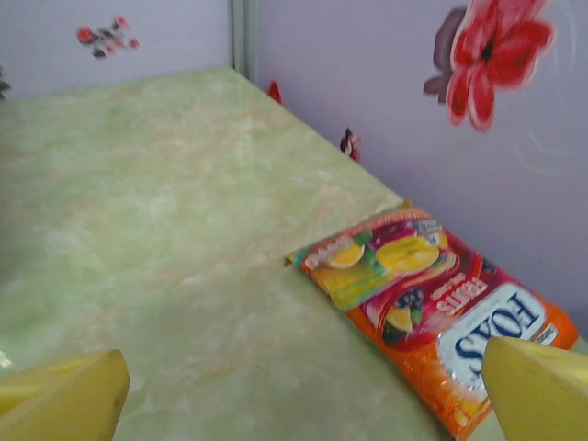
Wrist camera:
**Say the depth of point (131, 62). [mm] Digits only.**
479

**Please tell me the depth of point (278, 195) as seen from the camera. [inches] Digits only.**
13.1

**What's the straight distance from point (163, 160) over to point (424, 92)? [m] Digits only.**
0.259

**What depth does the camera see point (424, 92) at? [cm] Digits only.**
32.4

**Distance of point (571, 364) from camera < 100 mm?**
Yes.

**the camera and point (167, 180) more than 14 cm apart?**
Yes.

